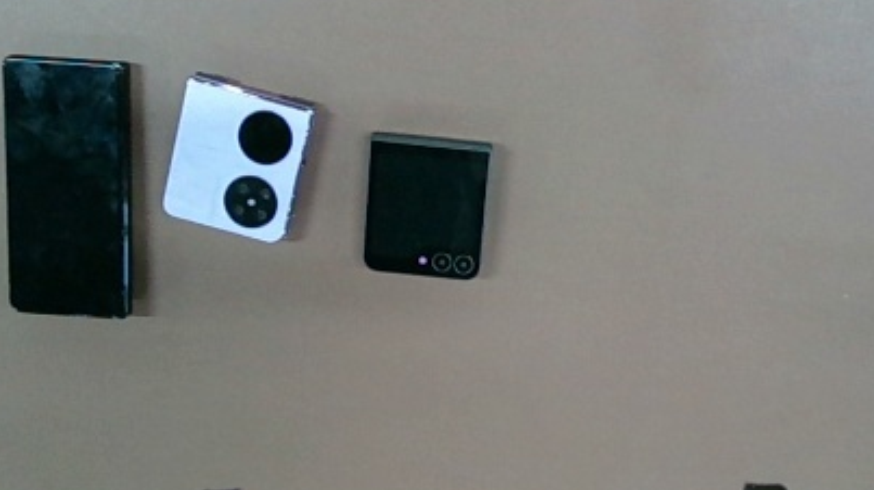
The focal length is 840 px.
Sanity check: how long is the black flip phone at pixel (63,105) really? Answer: Along its longest axis, the black flip phone at pixel (63,105) measures 15.6 centimetres.
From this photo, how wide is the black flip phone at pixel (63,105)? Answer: The black flip phone at pixel (63,105) measures 7.3 centimetres across.
